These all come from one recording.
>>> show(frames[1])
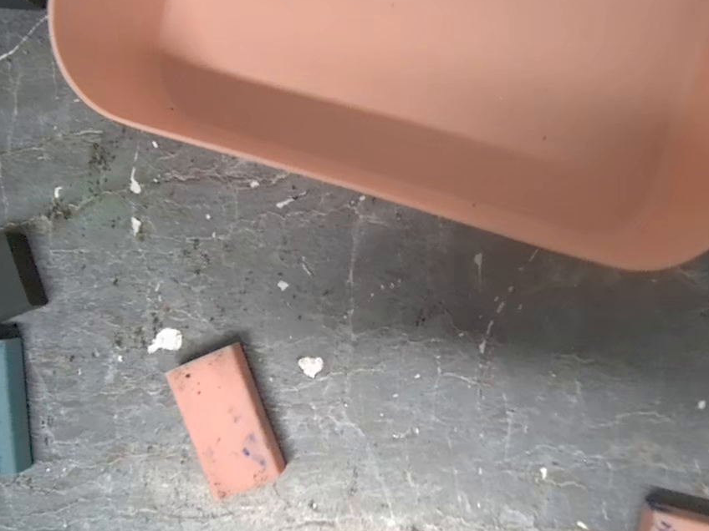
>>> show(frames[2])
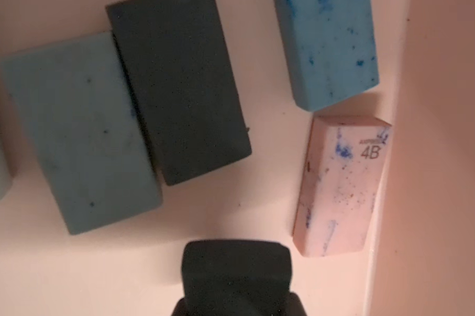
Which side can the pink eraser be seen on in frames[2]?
right
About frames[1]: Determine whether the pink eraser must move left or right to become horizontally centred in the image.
right
